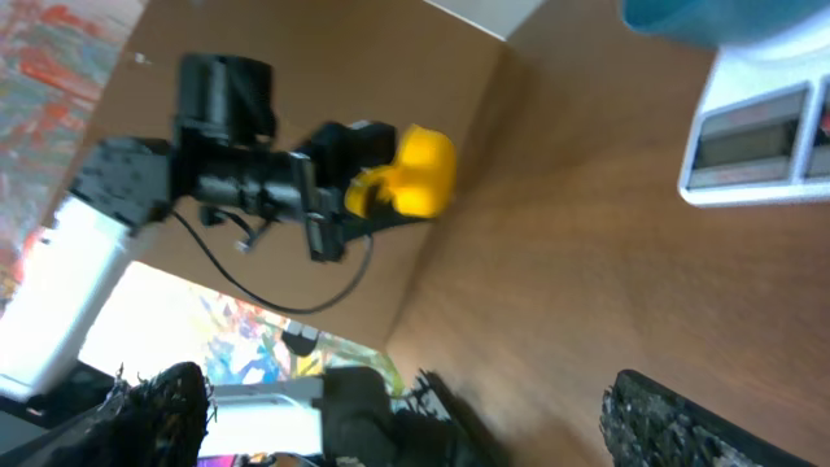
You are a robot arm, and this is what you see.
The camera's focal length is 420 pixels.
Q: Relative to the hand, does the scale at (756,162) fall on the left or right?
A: Right.
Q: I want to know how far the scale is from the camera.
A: 0.244 m.
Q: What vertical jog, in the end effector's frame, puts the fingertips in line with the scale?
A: 0.007 m up.
